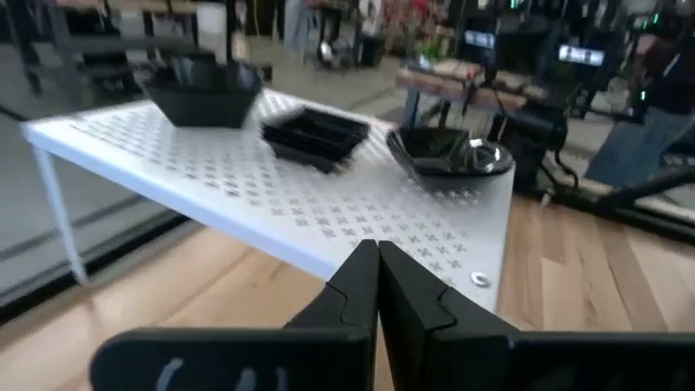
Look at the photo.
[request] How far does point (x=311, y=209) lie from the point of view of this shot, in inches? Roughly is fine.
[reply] 8 in
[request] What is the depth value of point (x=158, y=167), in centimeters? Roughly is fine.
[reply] 22 cm
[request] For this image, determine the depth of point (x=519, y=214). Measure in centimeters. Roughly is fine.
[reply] 57 cm
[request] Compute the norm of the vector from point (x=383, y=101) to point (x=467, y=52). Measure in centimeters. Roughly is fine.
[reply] 345 cm
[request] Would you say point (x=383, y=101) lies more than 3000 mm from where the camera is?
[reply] Yes
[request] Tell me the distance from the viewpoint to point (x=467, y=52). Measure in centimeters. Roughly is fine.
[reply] 50 cm
